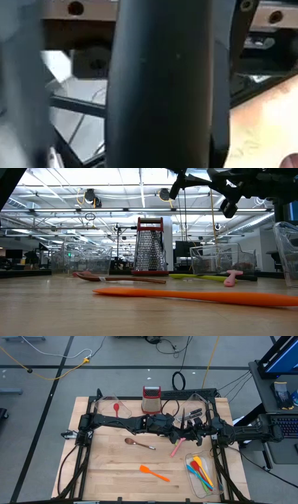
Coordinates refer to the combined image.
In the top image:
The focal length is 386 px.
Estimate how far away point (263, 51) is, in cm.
17.8
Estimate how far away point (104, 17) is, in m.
0.151
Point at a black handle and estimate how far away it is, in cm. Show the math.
Pixel: (158, 99)
Opposite edges: (108, 109), (211, 104)
Apparent size = sqrt((211 - 108)^2 + (109 - 104)^2) = 103 px
Actual size ≈ 2.2 cm
Distance from the camera = focal length * actual size / apparent size = 386 * 2.2 / 103 = 8.2 cm
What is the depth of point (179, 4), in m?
0.073
